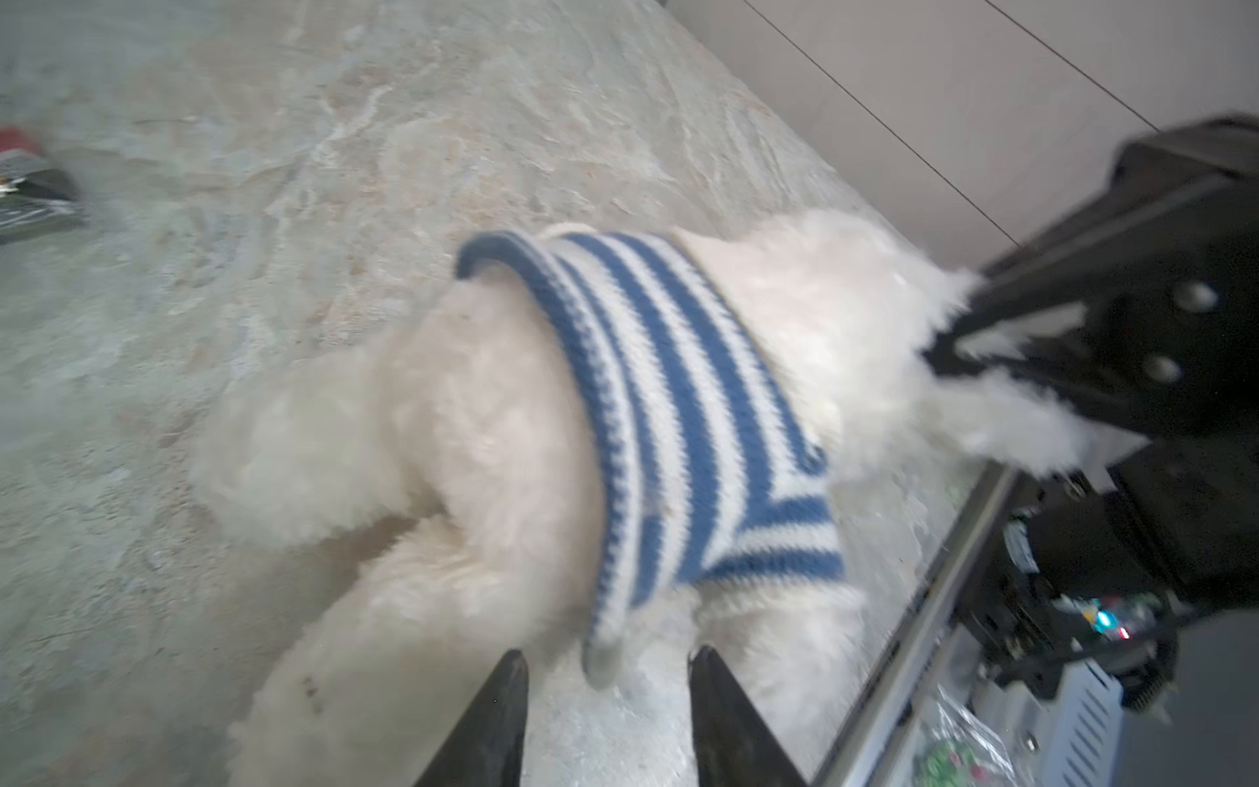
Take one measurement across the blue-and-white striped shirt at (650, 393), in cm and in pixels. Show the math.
Real size ≈ 9.8 cm
Opposite edges: (592, 233), (719, 580)
Size in pixels = sqrt((719 - 592)^2 + (580 - 233)^2) = 370 px
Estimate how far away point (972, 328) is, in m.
0.142
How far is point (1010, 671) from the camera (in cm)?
28.3
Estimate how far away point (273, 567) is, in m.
0.200
